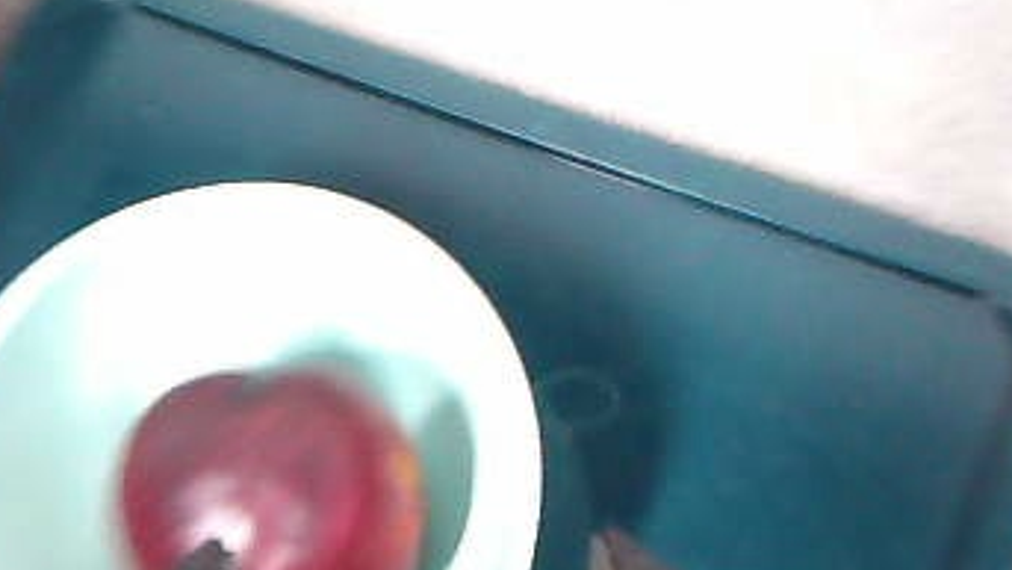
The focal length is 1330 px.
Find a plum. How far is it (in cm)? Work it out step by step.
Position in the image: (281, 465)
Opposite edges: (125, 510), (426, 510)
Size in the image = 426 − 125 = 301 px
Physical size ≈ 5.9 cm
Depth = focal length × physical size / size in the image = 1330 × 5.9 / 301 = 26.1 cm
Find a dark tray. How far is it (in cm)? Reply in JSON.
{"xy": [812, 391], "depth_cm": 28.8}
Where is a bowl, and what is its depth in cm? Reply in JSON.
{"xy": [243, 273], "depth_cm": 28.7}
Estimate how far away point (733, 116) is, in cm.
31.1
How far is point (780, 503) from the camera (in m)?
0.28
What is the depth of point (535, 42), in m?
0.33
